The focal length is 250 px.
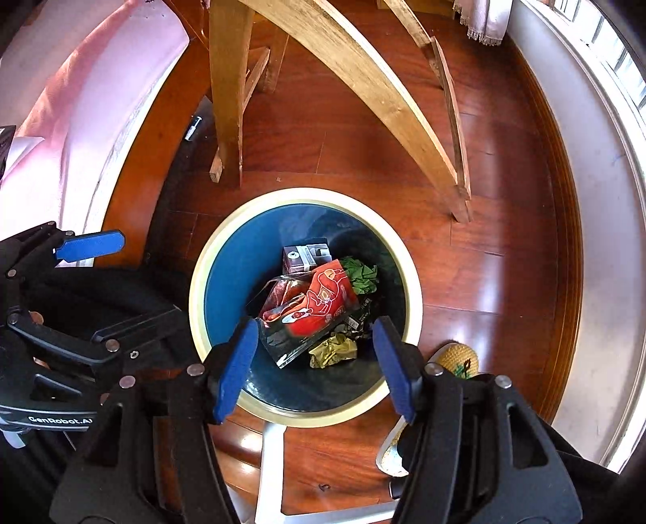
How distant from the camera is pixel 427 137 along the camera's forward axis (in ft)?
0.713

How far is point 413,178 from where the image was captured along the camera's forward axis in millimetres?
472

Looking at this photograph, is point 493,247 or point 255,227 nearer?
point 255,227

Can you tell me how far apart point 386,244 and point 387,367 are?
0.139 m

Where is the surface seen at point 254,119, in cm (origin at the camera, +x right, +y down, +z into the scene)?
(-16.8, -36.6, 59.6)

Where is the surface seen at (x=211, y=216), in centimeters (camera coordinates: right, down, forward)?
(-25.3, -9.1, 56.1)

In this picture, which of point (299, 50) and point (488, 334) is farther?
point (299, 50)

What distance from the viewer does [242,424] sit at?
1.461 feet

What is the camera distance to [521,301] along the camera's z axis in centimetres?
37.6

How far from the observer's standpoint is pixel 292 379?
30.6 centimetres

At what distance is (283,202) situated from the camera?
242 mm

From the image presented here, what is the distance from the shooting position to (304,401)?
241 mm

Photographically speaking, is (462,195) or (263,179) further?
(263,179)

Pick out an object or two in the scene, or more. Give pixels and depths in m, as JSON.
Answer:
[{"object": "yellow slipper", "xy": [458, 357], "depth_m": 0.350}, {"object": "round bin", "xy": [202, 282], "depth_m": 0.250}, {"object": "crumpled yellow wrapper", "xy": [333, 351], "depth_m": 0.356}, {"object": "red foil snack bag", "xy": [319, 304], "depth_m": 0.313}, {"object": "small drink carton", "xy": [303, 256], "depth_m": 0.341}, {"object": "white metal stand leg", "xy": [271, 464], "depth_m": 0.318}]

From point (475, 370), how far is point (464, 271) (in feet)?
0.629

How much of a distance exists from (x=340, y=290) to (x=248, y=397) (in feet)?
0.608

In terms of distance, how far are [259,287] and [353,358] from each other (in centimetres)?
18.1

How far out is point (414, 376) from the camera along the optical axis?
0.240ft
